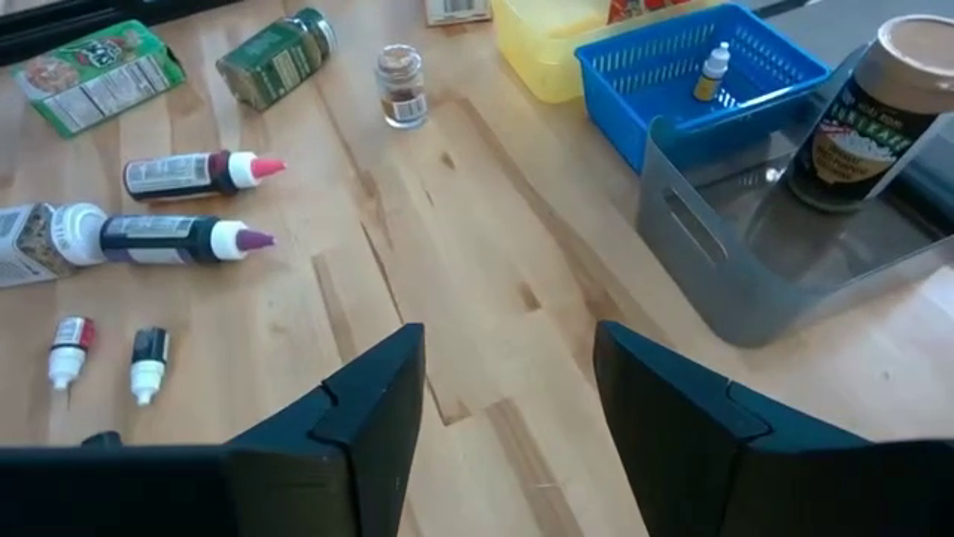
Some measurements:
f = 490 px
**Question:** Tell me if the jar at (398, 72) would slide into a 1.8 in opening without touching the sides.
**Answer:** yes

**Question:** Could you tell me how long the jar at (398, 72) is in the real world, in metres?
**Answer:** 0.065

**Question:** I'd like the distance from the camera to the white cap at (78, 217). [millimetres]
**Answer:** 337

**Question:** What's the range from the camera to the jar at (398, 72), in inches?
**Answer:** 15.2

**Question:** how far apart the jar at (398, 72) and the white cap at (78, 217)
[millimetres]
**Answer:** 253

